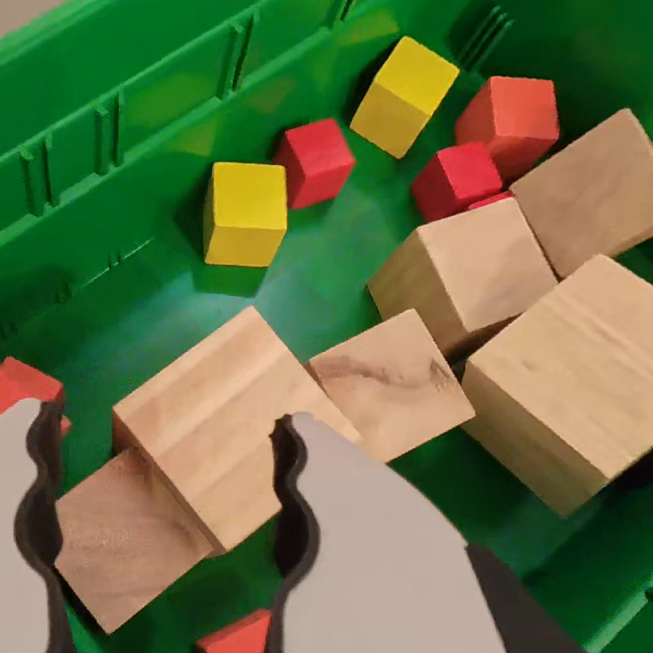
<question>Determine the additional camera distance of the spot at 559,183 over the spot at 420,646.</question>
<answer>roughly 0.194 meters</answer>
